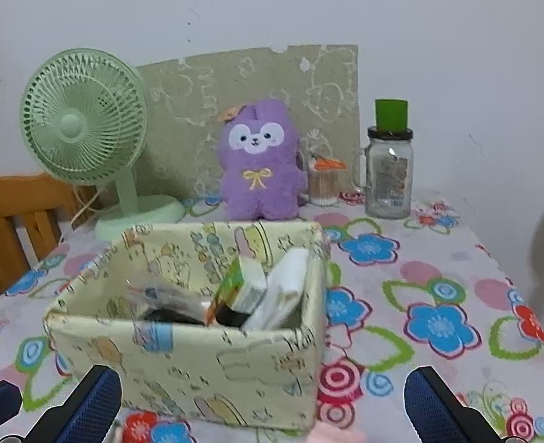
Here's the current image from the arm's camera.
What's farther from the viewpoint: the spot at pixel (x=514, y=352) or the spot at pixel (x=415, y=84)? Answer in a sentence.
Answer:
When the spot at pixel (x=514, y=352) and the spot at pixel (x=415, y=84) are compared by camera distance, the farther is the spot at pixel (x=415, y=84).
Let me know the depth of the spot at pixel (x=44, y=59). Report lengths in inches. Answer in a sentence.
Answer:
The spot at pixel (x=44, y=59) sits 23.9 in from the camera.
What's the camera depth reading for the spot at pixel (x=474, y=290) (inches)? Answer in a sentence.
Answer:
Along the camera's viewing axis, the spot at pixel (x=474, y=290) is 14.2 in out.
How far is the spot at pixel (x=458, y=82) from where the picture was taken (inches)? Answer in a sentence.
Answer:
The estimated depth of the spot at pixel (x=458, y=82) from the camera is 22.9 in.
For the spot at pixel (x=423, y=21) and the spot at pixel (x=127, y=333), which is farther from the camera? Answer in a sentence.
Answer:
Measured from the camera, the farther of the spot at pixel (x=423, y=21) and the spot at pixel (x=127, y=333) is the spot at pixel (x=423, y=21).
